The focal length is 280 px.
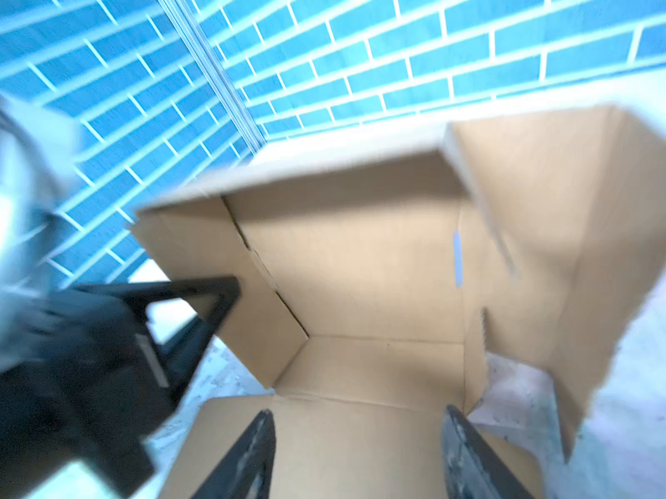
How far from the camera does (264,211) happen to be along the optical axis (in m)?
0.185

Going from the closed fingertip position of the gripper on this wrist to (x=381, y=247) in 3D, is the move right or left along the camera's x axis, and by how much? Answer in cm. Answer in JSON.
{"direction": "right", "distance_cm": 2.4}

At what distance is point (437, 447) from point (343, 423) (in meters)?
0.065

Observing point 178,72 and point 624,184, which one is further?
point 178,72

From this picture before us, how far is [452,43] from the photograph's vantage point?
0.418m

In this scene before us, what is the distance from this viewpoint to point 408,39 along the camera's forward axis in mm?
446

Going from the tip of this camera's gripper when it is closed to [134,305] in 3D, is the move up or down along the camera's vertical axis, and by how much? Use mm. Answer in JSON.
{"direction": "up", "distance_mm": 31}

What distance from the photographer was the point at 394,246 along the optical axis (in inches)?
6.59

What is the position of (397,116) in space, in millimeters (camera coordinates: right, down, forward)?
(125, -235, 537)

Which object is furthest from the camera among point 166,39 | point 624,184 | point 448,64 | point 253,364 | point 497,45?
point 166,39

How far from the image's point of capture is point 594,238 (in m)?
0.109

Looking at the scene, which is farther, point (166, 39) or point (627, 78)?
point (166, 39)

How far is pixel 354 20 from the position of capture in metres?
0.468

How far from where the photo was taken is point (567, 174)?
107 mm

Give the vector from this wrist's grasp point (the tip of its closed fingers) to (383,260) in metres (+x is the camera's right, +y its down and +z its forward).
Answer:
(0.027, -0.047, 0.084)

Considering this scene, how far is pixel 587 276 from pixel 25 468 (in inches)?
8.82

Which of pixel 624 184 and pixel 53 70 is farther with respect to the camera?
pixel 53 70

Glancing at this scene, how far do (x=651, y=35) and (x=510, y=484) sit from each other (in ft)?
1.646

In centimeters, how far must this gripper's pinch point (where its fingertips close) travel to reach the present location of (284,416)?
15.0

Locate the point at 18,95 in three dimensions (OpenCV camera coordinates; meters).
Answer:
(-0.465, -0.213, 0.467)

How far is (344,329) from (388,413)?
6.9 cm

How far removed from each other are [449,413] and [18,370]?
0.143m

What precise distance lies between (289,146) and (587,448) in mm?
665

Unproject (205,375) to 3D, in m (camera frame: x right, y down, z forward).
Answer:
(-0.127, 0.120, 0.290)

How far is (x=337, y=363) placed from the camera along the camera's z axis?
0.744 feet

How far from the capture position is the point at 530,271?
13.9 centimetres

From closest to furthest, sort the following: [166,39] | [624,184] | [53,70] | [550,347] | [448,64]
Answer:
[624,184] → [550,347] → [448,64] → [53,70] → [166,39]
